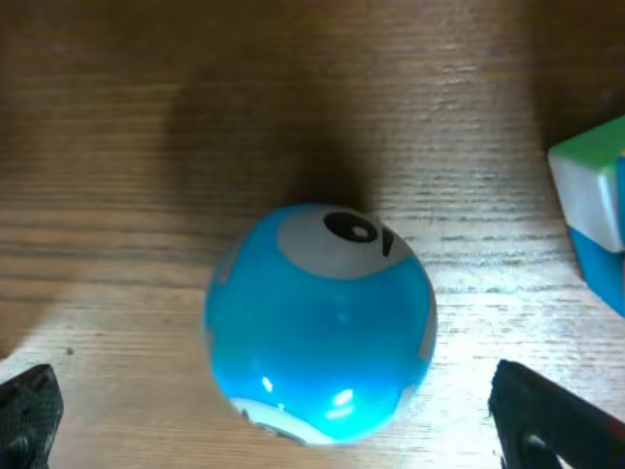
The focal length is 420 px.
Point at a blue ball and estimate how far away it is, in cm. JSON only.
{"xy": [322, 304], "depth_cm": 8.8}
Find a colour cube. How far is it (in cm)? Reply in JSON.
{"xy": [616, 164], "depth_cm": 9.4}
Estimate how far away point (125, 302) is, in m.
0.15
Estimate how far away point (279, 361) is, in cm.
8.9
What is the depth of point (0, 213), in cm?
14.5
